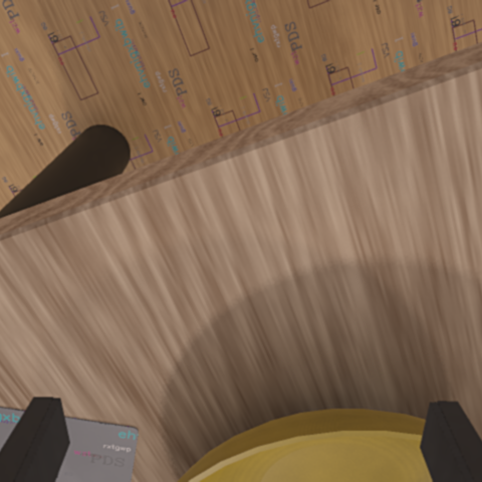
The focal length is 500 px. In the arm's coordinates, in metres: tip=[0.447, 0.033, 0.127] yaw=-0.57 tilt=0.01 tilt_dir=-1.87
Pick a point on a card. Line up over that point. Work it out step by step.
Card: at (84, 456)
Where the gripper would land: (243, 270)
Gap right in the picture: about -0.087 m
Gap up in the picture: about -0.118 m
Picture right, in the arm's axes = (cos(yaw), sin(yaw)) = (cos(-0.57), sin(-0.57)) = (0.842, -0.540)
Picture up, in the arm's axes = (-sin(yaw), cos(yaw)) = (0.540, 0.842)
Move = gap right * picture right + gap up * picture up = -0.087 * (0.842, -0.540) + (-0.118) * (0.540, 0.842) = (-0.137, -0.052) m
Target = tip + move = (0.447, 0.033) + (-0.137, -0.052) = (0.310, -0.019) m
Distance to move = sqrt((-0.137)^2 + (-0.052)^2) = 0.147 m
Lined up already (within 0.02 m)? 0.147 >= 0.02, so no
